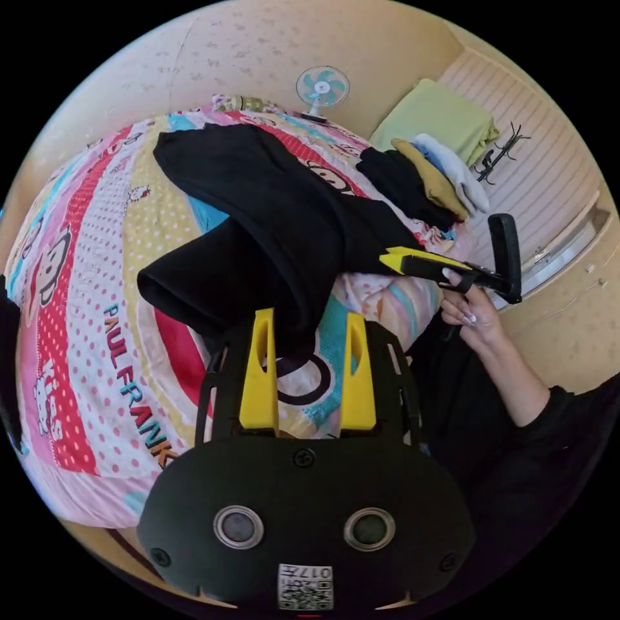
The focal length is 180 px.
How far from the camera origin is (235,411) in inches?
2.56

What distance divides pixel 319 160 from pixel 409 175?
0.974 ft

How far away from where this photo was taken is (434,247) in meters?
0.42

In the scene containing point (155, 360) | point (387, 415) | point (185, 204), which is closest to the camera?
point (387, 415)

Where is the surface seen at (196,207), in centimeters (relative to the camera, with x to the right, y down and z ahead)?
(-20.1, -18.8, 24.0)

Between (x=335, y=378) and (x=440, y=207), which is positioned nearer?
(x=335, y=378)

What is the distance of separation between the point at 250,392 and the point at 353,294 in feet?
0.69

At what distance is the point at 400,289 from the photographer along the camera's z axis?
0.975 feet

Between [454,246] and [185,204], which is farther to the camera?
[454,246]

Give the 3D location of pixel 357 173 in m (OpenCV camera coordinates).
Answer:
(0.155, -0.508, 0.513)

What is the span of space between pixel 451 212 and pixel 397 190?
0.22 m

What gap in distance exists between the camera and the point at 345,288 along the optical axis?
0.26 m

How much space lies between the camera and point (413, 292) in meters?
0.31

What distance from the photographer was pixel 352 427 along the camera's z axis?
0.06 meters

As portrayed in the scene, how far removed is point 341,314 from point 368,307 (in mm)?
44

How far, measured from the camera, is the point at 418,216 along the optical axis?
0.47 metres

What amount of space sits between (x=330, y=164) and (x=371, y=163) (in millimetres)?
156

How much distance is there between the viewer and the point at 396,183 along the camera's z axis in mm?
456

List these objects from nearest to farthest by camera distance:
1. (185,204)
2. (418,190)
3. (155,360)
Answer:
1. (155,360)
2. (185,204)
3. (418,190)

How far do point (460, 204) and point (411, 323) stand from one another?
20.99 inches

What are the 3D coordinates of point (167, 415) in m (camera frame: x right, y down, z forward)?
(-0.143, 0.096, 0.129)

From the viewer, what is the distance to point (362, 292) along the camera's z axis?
0.26 meters

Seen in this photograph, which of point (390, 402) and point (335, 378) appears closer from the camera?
point (390, 402)
